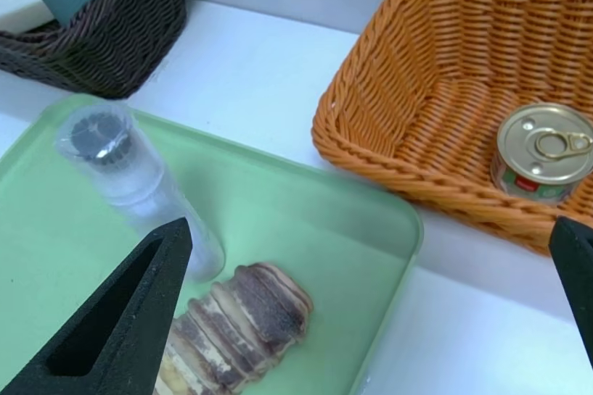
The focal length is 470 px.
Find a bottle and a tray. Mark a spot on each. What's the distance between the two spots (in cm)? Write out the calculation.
Bottle: pixel (103, 142), depth ≈ 22.4 cm
Tray: pixel (32, 241), depth ≈ 39.3 cm
Gap across the image ≈ 14.8 cm
Depth gap = 39.3 - 22.4 = 16.9 cm
Total distance = √(gap across the image² + depth gap²) = √(14.8² + 16.9²) = 22.5 cm
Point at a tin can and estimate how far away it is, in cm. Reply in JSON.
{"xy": [548, 142], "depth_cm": 31.4}
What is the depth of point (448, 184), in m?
0.263
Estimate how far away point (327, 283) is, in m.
0.340
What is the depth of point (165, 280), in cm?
9.7
